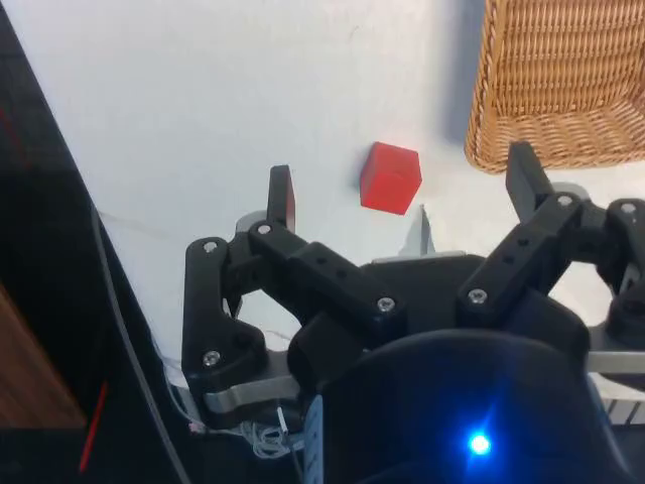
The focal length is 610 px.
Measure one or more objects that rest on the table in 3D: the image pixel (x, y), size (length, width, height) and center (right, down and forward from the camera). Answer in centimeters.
1. red cube: [391, 176], [5.3, 4.9, 5.0], [6.8, -6.9, 63.6] cm

